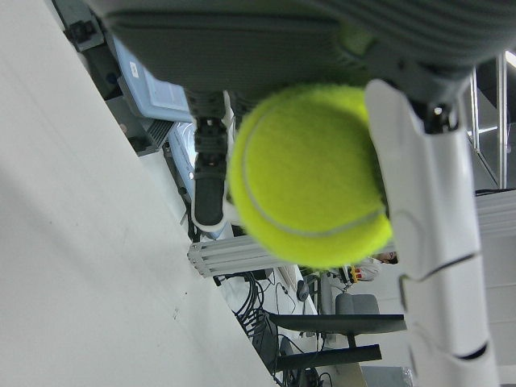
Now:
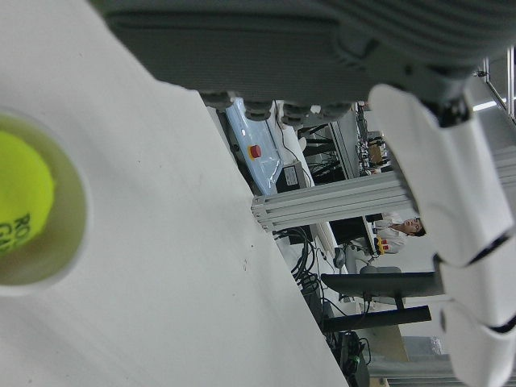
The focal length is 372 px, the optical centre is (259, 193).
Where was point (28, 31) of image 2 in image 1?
out of view
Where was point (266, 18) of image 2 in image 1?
on the gripper
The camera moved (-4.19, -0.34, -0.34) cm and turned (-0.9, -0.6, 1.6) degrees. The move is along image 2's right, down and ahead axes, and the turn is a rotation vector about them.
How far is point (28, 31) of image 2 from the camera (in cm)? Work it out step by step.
Same point in image 1: out of view, so can't triangulate
Estimated depth ≈ 29.1 cm
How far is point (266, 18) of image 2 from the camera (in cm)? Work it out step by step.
Same point in image 1: it moves with the camera, so can't triangulate
Estimated depth ≈ 7.5 cm
